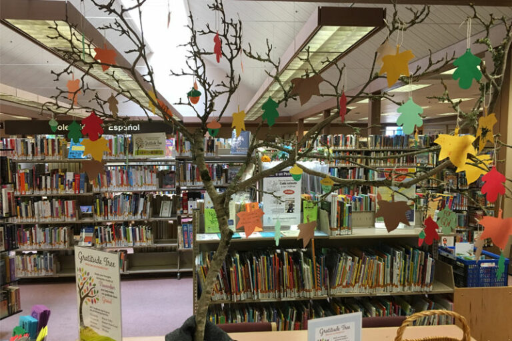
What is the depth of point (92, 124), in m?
1.101
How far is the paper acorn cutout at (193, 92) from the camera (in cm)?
139.6
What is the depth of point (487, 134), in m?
0.895
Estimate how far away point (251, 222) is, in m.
1.479
